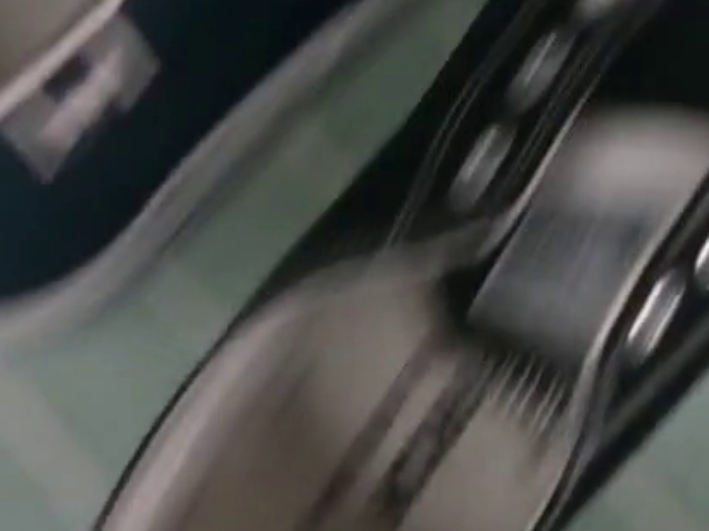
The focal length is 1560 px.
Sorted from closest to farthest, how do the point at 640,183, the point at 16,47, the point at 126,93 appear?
the point at 640,183 → the point at 126,93 → the point at 16,47

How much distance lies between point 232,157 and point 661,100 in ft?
0.327

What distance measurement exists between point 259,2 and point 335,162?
58 millimetres

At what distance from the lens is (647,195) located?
251 mm

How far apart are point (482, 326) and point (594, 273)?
0.85 inches

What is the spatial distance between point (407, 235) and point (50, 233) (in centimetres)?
7.6

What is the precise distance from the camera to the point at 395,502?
0.877 feet

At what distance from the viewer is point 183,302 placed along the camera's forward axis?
354mm

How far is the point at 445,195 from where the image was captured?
0.264 metres

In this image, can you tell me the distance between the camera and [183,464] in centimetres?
27.1

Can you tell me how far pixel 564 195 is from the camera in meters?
0.255

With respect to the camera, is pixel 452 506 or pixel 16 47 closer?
pixel 452 506

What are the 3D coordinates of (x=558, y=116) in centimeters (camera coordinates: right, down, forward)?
(3.3, -2.5, 25.8)

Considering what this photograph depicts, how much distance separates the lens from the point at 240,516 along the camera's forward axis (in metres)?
0.276

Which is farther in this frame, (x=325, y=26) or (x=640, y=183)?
(x=325, y=26)

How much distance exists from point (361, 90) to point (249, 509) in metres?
0.110

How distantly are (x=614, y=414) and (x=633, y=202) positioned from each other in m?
0.035

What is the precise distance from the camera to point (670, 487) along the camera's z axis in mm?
322

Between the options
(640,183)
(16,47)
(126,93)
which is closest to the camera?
(640,183)

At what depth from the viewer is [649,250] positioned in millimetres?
249

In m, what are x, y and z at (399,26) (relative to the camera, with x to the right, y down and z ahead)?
(0.010, -0.051, 0.342)

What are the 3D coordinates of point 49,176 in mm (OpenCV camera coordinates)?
(-53, -15, 299)
